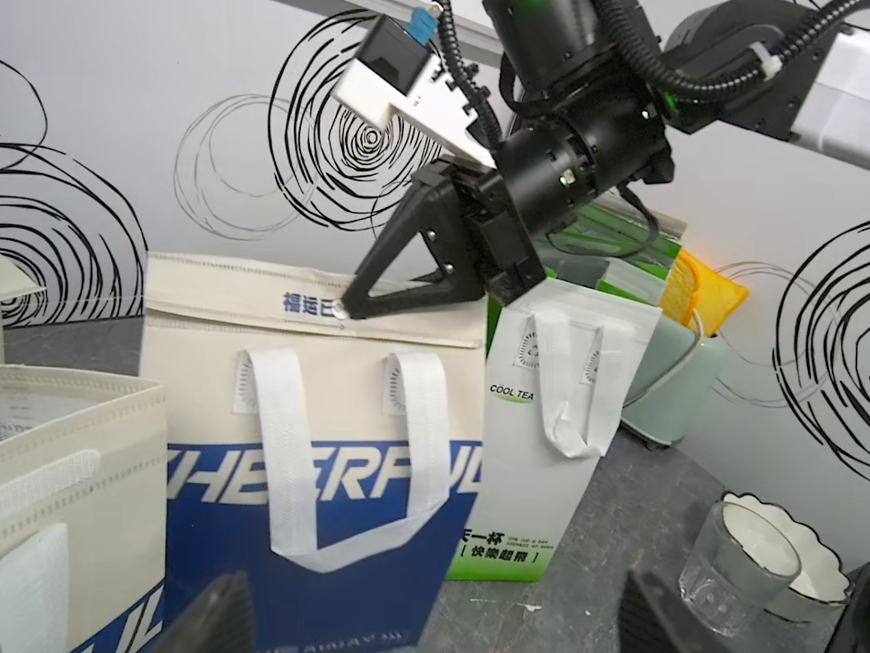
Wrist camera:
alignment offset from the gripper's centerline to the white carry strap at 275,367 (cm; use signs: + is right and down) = -8.1, 7.7
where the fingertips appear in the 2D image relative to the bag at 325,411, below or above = below
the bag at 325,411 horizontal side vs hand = left
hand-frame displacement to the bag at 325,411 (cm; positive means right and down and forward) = -6.0, 11.0, 18.3
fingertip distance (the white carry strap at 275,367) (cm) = 20.9
